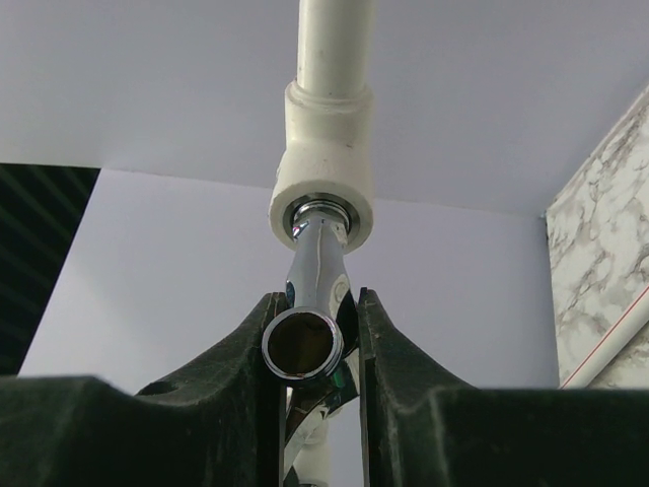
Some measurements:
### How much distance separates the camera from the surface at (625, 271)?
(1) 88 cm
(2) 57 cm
2

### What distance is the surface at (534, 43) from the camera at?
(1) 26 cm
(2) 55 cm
2

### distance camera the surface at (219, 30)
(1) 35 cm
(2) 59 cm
2

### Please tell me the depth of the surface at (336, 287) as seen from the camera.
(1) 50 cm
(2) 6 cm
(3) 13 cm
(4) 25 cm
3

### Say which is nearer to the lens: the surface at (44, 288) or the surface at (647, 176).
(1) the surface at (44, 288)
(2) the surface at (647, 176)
2

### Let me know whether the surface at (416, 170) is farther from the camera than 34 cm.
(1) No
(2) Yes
2

